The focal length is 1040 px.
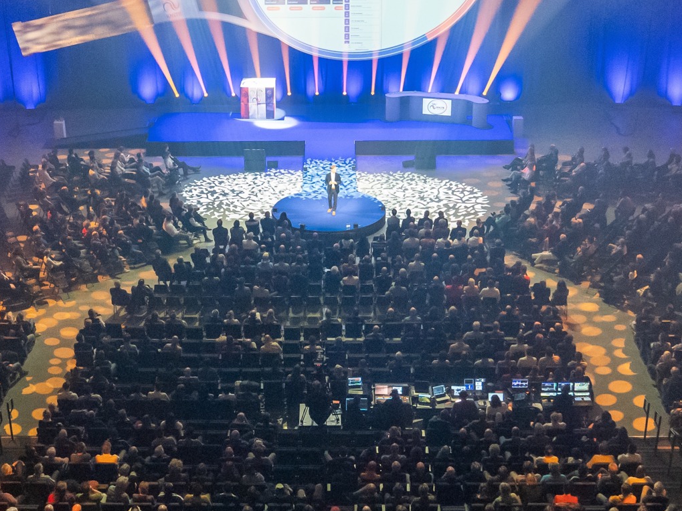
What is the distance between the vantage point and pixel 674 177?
22.3 m

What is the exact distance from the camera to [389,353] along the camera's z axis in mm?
14928

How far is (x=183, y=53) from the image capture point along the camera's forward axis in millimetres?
29910

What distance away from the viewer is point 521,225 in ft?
67.2

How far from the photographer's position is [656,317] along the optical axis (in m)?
16.9

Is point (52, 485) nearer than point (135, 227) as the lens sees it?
Yes

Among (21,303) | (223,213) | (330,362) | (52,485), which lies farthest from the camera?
(223,213)

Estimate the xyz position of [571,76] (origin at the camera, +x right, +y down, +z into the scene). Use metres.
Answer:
(6.78, -5.27, 31.03)

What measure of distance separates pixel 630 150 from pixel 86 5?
15.6 m

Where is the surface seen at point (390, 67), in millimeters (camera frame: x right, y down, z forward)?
(1400, -5340, 29852)

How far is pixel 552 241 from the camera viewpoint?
19.8m

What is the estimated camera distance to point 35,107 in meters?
30.6

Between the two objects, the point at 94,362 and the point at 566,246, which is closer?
the point at 94,362

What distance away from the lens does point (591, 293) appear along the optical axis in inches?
734

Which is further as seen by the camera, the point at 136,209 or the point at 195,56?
the point at 195,56

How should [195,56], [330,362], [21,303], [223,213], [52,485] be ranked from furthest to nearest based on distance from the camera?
1. [195,56]
2. [223,213]
3. [21,303]
4. [330,362]
5. [52,485]

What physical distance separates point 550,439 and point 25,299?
10.2m

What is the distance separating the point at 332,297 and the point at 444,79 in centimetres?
1473

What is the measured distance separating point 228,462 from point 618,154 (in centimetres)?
1747

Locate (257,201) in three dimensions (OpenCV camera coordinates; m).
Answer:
(-1.86, -1.19, 23.09)

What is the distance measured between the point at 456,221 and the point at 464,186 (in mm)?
2525

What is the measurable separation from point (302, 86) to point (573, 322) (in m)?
15.0

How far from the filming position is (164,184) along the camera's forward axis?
78.6ft
